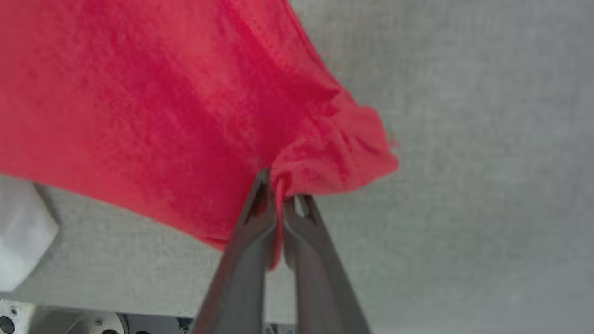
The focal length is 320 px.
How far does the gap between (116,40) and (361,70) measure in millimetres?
87

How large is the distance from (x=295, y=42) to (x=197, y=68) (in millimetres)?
35

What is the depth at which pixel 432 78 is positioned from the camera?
111 millimetres

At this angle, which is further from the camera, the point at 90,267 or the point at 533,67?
the point at 90,267

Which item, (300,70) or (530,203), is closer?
(300,70)

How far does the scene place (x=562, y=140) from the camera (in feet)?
0.388

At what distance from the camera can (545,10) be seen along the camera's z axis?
0.104 meters

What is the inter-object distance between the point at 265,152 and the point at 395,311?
3.66 inches

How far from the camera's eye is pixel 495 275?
136mm

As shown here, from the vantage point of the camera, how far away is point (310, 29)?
0.344ft

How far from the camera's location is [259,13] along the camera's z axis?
0.101 m

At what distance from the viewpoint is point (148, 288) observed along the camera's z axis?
0.143 metres

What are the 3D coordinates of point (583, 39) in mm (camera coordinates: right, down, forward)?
(97, -43, 106)

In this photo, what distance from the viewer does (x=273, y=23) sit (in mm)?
102

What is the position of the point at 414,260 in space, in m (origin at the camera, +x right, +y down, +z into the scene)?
(0.049, 0.039, 0.134)

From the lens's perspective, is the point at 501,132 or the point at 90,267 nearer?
the point at 501,132

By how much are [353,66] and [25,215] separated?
148mm

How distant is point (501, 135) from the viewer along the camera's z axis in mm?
115

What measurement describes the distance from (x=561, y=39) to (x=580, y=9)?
0.037 feet

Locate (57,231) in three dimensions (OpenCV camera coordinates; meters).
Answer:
(-0.108, 0.029, 0.132)

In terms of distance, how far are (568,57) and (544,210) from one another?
58 millimetres
